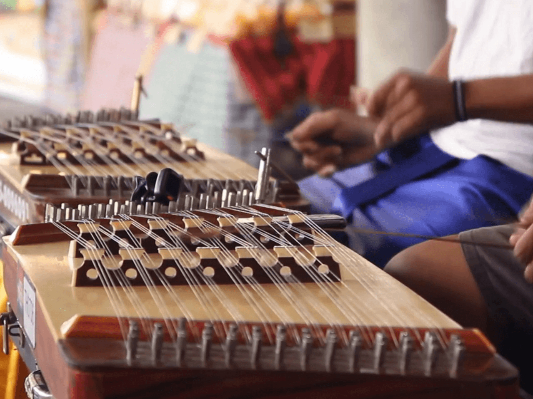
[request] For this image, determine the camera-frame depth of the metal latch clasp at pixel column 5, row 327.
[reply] 4.0 ft.
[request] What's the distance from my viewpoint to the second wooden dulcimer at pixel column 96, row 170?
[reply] Roughly 4.9 ft.
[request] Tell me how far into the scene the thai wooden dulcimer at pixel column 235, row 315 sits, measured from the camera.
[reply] It's roughly 3.3 ft from the lens.
